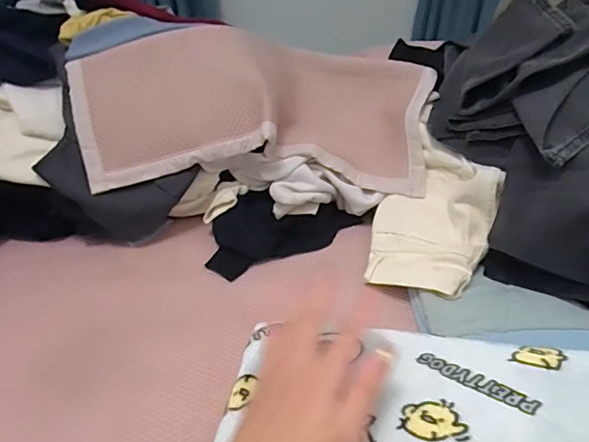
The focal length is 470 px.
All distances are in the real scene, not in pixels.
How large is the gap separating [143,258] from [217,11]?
163.2cm

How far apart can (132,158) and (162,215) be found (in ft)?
0.392

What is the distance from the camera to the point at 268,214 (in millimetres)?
850

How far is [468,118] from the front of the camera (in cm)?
73.4

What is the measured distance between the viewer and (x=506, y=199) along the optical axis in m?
0.662

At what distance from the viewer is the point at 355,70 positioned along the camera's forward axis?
91.4 cm

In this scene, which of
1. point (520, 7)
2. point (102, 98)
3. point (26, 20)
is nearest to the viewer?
point (520, 7)

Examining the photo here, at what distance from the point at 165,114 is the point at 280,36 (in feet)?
5.311

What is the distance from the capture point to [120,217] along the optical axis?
2.747 ft

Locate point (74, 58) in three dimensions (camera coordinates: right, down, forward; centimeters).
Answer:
(-38.8, -28.7, 82.6)

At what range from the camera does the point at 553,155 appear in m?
0.597

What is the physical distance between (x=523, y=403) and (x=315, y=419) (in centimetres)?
13.9

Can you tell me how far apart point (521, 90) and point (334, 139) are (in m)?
0.332

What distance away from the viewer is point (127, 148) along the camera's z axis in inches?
31.34

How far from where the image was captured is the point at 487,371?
1.072 feet

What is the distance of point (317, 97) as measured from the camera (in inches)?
35.60

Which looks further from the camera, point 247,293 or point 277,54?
point 277,54

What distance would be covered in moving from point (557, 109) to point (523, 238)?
0.179 meters

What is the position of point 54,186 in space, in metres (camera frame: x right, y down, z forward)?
(-0.401, -0.057, 0.779)

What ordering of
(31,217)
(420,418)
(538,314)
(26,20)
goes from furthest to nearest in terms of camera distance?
1. (26,20)
2. (31,217)
3. (538,314)
4. (420,418)

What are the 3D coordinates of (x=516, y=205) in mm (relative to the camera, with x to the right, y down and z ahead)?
(309, -22, 650)

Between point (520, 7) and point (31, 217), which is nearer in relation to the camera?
point (520, 7)

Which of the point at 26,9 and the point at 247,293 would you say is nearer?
the point at 247,293
